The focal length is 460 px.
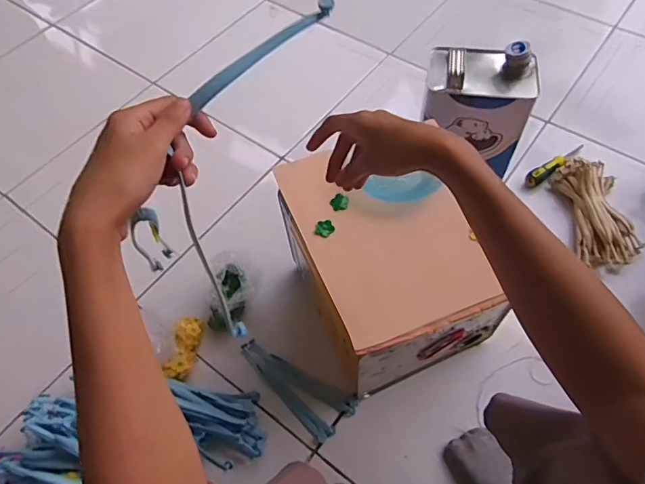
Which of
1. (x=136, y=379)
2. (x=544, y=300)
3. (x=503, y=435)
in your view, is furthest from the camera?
(x=503, y=435)

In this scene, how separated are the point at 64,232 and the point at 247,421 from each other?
1.570ft

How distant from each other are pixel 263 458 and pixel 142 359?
438 mm

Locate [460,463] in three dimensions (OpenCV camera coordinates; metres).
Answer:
(0.187, 0.300, 0.620)

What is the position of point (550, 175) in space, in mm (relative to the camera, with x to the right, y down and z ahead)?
(424, -123, 846)

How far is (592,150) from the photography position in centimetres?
87.7

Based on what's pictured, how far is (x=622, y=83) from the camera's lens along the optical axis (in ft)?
3.636

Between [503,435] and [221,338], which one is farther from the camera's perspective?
[221,338]

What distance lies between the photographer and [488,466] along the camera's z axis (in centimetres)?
59.9

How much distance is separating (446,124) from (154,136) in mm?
547

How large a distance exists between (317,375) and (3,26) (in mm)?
1446

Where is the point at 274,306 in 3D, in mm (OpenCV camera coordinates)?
(-77, 105, 751)

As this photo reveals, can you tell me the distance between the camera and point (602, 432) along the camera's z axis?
0.966 feet

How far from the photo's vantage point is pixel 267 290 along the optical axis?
2.483ft

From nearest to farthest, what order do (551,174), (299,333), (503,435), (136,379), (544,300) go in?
(136,379) < (544,300) < (503,435) < (299,333) < (551,174)

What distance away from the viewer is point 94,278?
0.894 ft

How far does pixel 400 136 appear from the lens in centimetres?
35.3

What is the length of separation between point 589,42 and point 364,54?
0.548 m

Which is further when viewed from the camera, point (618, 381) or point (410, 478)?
point (410, 478)

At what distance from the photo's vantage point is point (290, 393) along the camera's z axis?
0.702m

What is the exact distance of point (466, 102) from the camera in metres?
0.701

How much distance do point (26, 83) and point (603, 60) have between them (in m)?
1.453

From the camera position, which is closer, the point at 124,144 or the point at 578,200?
the point at 124,144
